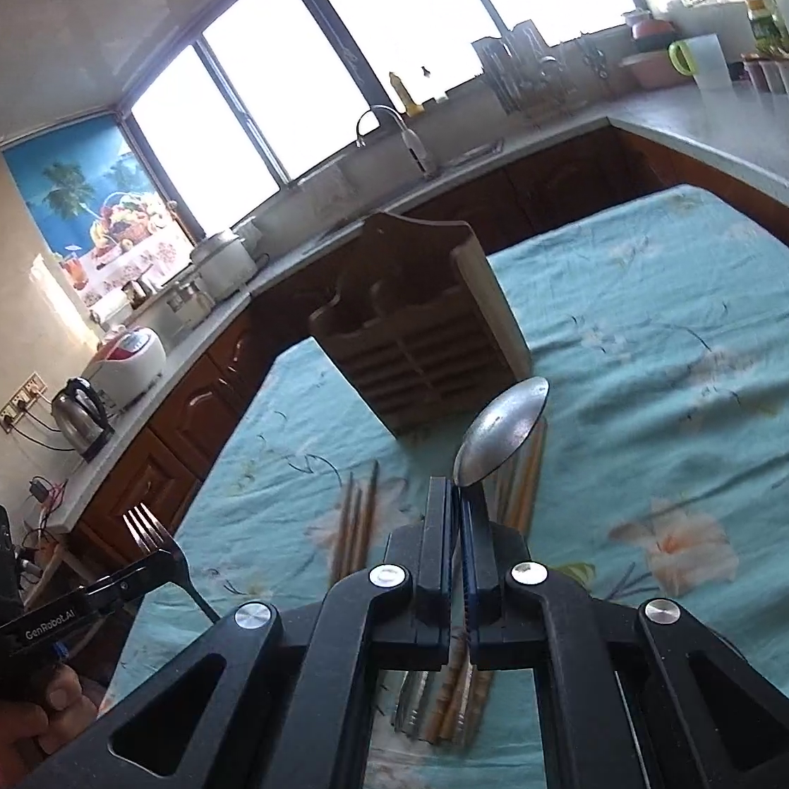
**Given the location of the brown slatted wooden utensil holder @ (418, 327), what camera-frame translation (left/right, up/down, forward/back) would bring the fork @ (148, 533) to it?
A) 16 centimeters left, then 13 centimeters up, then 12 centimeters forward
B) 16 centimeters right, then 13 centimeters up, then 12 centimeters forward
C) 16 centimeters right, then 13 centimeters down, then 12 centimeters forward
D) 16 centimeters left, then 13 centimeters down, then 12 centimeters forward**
B

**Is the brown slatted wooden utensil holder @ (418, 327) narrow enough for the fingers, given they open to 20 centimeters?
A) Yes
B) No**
A

